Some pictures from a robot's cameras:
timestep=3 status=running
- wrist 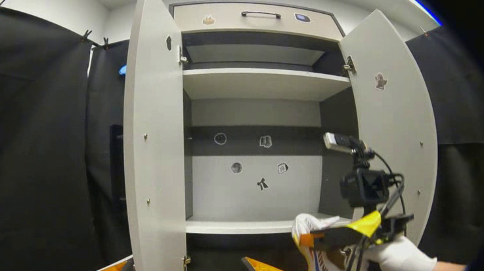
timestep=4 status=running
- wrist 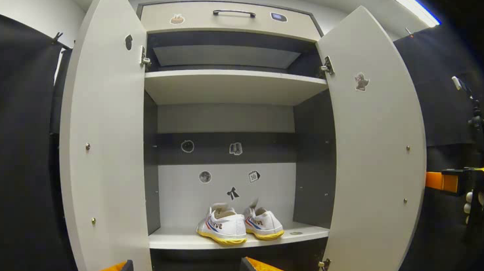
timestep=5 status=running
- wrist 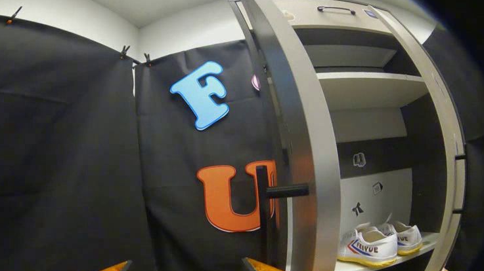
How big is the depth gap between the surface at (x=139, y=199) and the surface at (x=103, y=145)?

11.0 centimeters farther.

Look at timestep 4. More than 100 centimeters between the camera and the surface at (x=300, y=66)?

No.

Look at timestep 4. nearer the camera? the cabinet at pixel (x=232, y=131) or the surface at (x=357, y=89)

the surface at (x=357, y=89)

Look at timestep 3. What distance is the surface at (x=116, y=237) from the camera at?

Close to 78.7 centimeters.

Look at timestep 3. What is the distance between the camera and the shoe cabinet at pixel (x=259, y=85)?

Maybe 61.3 centimeters.

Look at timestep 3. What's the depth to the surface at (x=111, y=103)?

Its depth is about 91.8 centimeters.

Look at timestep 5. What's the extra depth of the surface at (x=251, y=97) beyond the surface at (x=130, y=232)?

It's 26.0 centimeters farther away.

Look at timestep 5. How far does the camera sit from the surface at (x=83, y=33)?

The surface at (x=83, y=33) sits about 89.9 centimeters away.

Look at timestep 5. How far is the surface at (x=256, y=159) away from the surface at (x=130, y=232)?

The distance is about 64.8 centimeters.

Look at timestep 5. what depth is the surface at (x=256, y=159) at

Approximately 87.5 centimeters.

